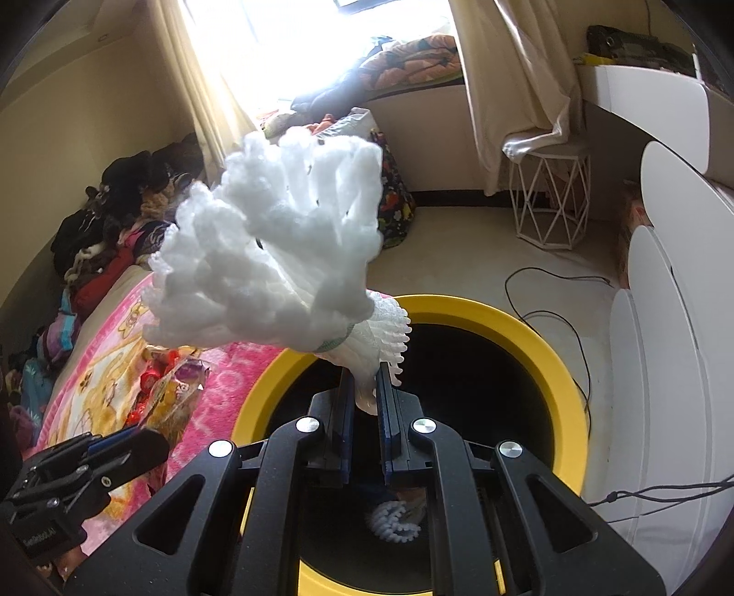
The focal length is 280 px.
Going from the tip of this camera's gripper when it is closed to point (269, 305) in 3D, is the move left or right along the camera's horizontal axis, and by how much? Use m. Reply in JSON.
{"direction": "left", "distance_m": 0.029}

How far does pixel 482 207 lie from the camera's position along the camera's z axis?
130.7cm

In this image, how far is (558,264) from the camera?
0.886m

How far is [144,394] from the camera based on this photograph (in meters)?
0.275

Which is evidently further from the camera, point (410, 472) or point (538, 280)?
point (538, 280)

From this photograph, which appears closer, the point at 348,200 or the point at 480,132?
the point at 348,200

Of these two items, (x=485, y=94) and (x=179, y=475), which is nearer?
(x=179, y=475)

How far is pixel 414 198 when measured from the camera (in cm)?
144.5

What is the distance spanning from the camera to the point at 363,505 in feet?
0.845

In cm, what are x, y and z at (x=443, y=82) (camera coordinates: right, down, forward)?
(34.5, -96.5, 92.7)

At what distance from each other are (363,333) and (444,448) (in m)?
0.063

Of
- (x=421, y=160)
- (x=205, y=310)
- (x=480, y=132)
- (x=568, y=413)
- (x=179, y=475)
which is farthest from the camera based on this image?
(x=421, y=160)

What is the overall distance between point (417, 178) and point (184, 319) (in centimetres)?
146.0

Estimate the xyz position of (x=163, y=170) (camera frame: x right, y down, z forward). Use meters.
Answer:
(-1.269, -0.825, 1.291)

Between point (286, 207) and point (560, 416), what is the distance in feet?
0.654

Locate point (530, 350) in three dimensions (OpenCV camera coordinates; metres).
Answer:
(0.128, 0.038, 0.189)

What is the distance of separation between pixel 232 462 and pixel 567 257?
119.3cm

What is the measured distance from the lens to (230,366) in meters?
0.321

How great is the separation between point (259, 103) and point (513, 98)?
5.342ft

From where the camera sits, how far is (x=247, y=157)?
79 millimetres

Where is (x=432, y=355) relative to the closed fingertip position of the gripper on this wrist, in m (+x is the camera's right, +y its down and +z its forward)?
(0.066, 0.018, 0.145)

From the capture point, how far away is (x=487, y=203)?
1272 mm

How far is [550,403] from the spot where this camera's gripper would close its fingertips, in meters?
0.142

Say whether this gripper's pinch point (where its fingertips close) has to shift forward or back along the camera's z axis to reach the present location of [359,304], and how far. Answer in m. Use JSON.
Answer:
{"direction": "back", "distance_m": 0.033}

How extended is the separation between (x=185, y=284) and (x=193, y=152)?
2083 mm

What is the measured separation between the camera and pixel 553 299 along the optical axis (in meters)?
0.798

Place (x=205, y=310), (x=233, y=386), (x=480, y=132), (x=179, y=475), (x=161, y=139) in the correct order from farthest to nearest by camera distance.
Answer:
(x=161, y=139)
(x=480, y=132)
(x=233, y=386)
(x=205, y=310)
(x=179, y=475)
